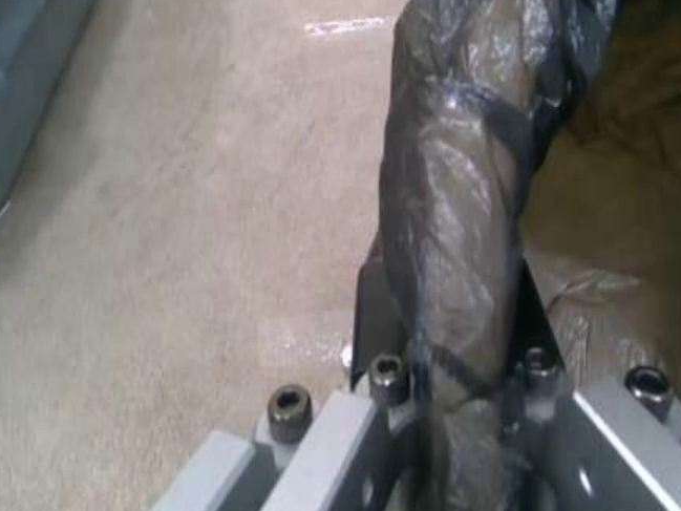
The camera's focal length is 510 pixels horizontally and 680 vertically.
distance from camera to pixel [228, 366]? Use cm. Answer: In this image, the depth of pixel [228, 366] is roughly 55.0 centimetres.
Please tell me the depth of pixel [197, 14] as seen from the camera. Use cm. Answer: Pixel [197, 14] is at a depth of 83.2 centimetres.
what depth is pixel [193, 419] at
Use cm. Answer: The z-distance from the camera to pixel [193, 419] is 52.7 centimetres.
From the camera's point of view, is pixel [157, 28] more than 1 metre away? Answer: No
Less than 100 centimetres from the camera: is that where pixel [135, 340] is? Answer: Yes
